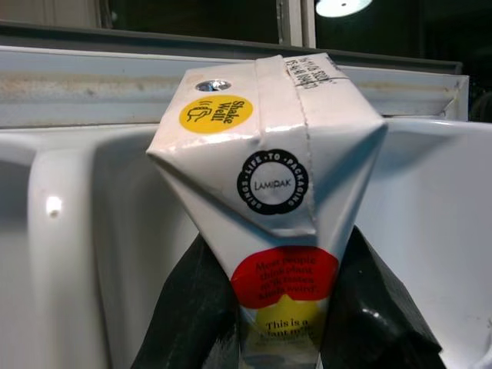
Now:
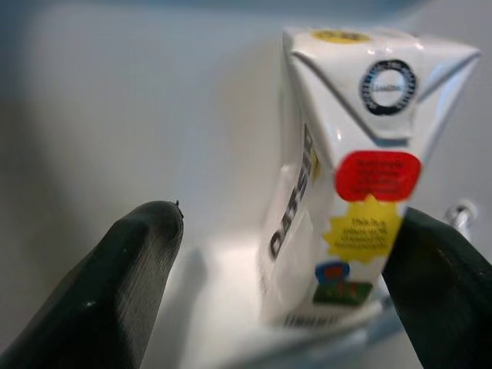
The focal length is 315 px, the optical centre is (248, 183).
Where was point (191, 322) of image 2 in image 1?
out of view
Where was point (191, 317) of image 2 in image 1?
out of view
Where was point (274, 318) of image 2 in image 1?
out of view
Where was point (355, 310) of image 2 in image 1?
out of view
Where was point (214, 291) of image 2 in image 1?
out of view
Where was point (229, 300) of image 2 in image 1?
out of view
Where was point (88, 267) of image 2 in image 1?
on the gripper
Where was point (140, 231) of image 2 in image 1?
on the gripper
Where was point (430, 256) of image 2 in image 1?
on the gripper
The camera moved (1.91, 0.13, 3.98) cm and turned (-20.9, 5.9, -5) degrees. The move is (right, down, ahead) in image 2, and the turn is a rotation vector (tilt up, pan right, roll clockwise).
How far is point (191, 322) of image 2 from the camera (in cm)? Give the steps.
In image 1: out of view, so can't triangulate
Depth ≈ 11.4 cm
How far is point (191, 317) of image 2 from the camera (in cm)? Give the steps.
In image 1: out of view, so can't triangulate
Depth ≈ 11.5 cm
